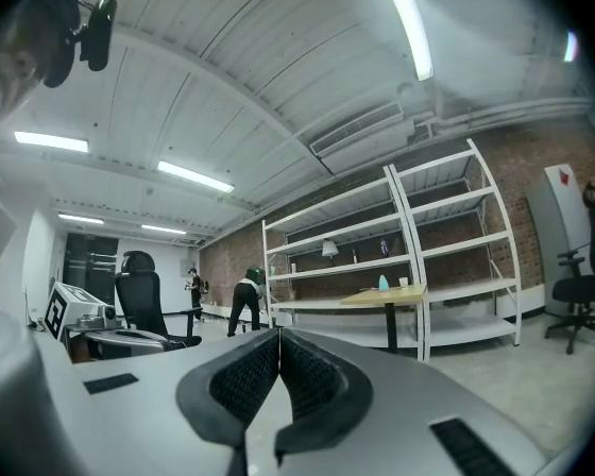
how far away is the spot at <145, 209> from the camera in this shot
[A] 0.9 meters [B] 1.3 meters [C] 2.8 meters [D] 1.9 meters
C

How far does the cup at <404, 284> lie from the point of view of this shot?
[A] 0.2 meters [B] 0.6 meters [C] 1.2 meters [D] 0.3 meters
C

How far back from the lens is the spot at <204, 284>?
[A] 3.8 meters [B] 18.3 meters [C] 40.1 meters [D] 8.4 meters
A

How far is the spot at <423, 292> from where the picture was taken?
[A] 1.8 meters [B] 1.2 meters [C] 2.6 meters [D] 0.8 meters
D

Calculate the distance from the spot at <204, 211> to the cup at <404, 284>.
[A] 4.1 meters [B] 2.1 meters
A

depth of the spot at <313, 182>
[A] 0.6 meters [B] 1.3 meters [C] 2.7 meters [D] 5.8 meters
C

